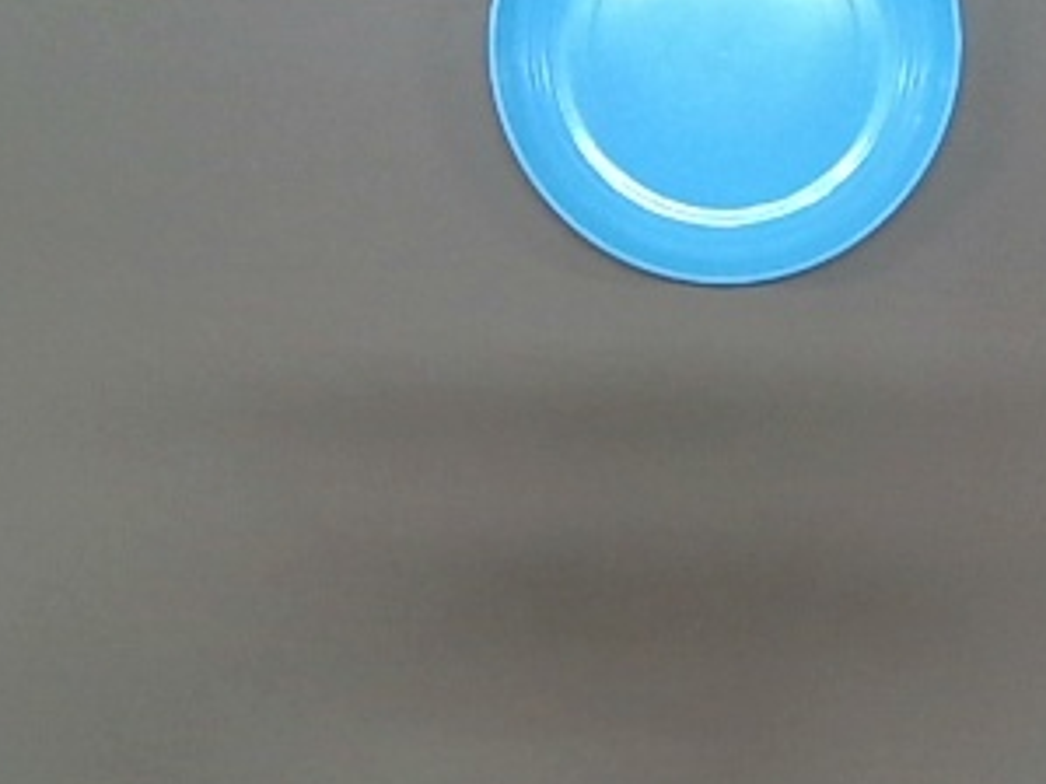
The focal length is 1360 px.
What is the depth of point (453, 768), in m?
0.658
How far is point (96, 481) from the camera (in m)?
0.632
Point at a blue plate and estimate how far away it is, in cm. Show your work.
Position in the image: (722, 54)
Opposite edges: (491, 43), (960, 43)
Apparent span = 960 - 491 = 469 px
True span ≈ 19.7 cm
Distance = focal length * true span / apparent span = 1360 * 19.7 / 469 = 57.1 cm
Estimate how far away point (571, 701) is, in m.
0.650
